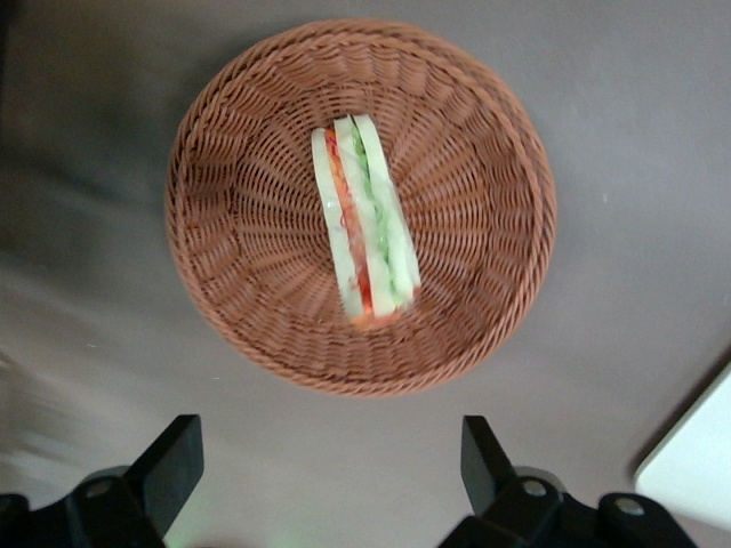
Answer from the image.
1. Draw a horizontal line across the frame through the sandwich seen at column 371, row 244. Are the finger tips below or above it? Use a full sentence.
In the frame, the finger tips are below the sandwich seen at column 371, row 244.
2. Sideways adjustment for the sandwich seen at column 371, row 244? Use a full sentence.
In the left-right direction, the sandwich seen at column 371, row 244 is displaced from the claw by 0.6 in to the right.
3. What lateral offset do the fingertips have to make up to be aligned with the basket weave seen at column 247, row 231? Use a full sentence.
The left-right offset of the basket weave seen at column 247, row 231 with respect to the end effector is 3.6 in to the left.
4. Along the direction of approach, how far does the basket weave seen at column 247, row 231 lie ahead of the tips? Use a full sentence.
The fingertips would draw level with the basket weave seen at column 247, row 231 after a forward move of 9.2 in.
